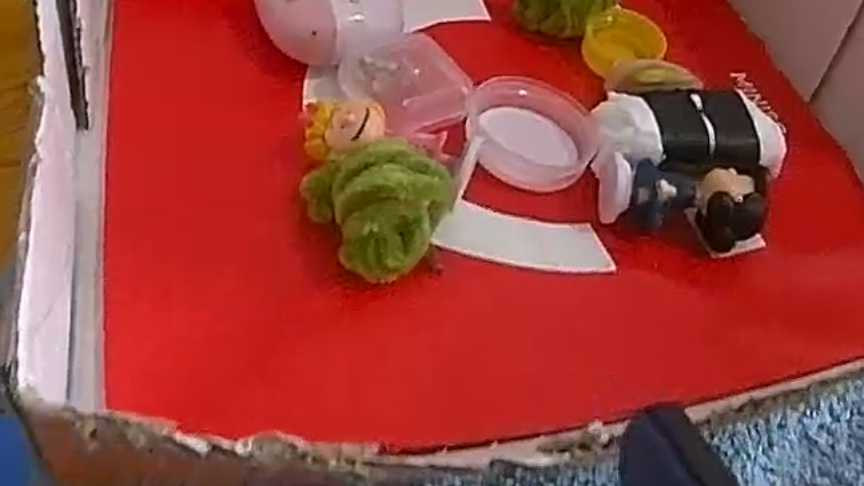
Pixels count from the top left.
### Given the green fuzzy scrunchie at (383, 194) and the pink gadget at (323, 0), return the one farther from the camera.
The pink gadget

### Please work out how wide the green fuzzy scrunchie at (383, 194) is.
31 mm

